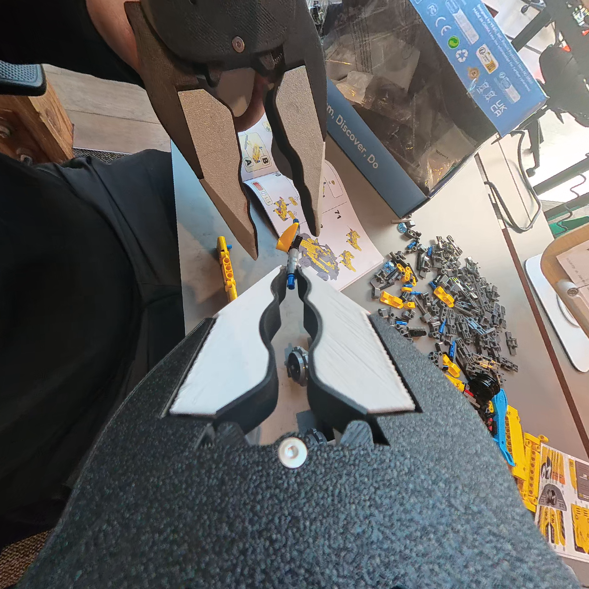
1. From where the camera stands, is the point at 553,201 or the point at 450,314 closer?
The point at 450,314.
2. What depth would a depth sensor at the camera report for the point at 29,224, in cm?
19.9 cm.
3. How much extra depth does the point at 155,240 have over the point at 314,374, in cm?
27.2 cm.
